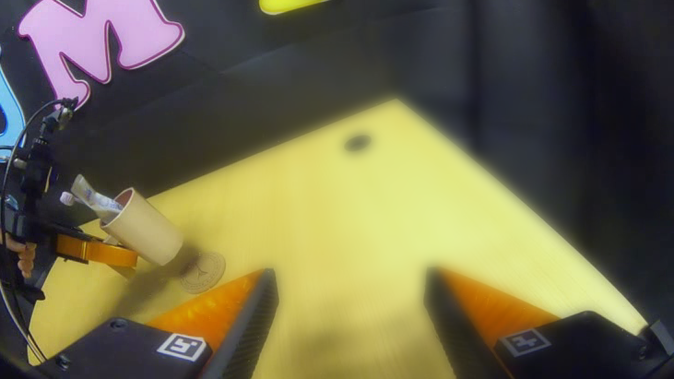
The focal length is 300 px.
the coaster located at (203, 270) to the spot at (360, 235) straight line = 23 cm
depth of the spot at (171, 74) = 47 cm
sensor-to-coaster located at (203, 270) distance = 38 cm
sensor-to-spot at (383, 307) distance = 27 cm
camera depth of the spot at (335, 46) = 52 cm
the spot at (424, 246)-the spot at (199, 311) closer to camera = The spot at (199, 311)
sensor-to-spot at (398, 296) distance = 27 cm
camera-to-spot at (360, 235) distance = 36 cm
